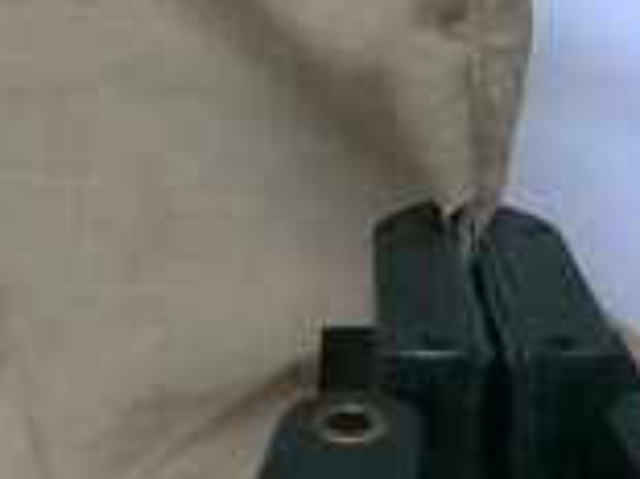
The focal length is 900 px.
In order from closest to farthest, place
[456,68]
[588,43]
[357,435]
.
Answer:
1. [357,435]
2. [456,68]
3. [588,43]

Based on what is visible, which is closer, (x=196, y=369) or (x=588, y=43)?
(x=196, y=369)

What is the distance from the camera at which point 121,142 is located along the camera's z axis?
12.9 centimetres

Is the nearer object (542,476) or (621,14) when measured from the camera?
(542,476)

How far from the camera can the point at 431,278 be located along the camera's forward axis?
8.6 cm

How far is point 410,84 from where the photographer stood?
9.8 centimetres

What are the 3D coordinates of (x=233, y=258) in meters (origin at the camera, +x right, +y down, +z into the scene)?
(-0.011, 0.002, 0.117)

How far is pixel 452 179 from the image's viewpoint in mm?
97

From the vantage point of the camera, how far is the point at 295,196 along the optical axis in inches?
4.62

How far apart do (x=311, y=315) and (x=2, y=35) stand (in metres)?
0.07

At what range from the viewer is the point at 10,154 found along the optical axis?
0.439ft

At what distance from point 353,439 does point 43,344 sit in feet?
0.22

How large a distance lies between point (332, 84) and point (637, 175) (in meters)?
0.08

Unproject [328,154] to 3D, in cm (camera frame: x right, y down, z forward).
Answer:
(0.1, -1.1, 11.7)

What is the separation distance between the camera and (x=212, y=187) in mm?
122

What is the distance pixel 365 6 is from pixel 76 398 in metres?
0.06

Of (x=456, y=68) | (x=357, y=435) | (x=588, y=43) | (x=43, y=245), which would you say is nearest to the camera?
(x=357, y=435)

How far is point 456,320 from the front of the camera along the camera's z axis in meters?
0.08

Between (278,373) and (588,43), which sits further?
(588,43)

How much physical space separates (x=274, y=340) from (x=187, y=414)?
1.4cm

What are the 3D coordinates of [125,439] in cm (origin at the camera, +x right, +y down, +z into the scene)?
(-2.3, 2.4, 11.2)

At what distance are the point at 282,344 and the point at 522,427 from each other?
40 mm

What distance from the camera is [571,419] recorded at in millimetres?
75
